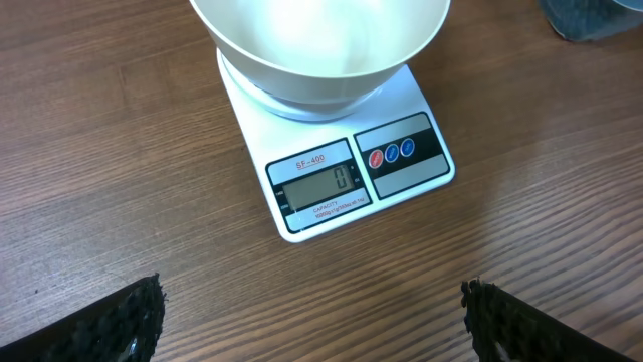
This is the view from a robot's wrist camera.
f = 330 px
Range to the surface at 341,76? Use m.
0.174 m
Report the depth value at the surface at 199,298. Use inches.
9.2 in
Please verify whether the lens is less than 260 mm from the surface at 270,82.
yes
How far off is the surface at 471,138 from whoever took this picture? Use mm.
295 mm
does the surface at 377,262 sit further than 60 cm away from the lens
no
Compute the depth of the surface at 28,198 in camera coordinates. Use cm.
23.7 cm
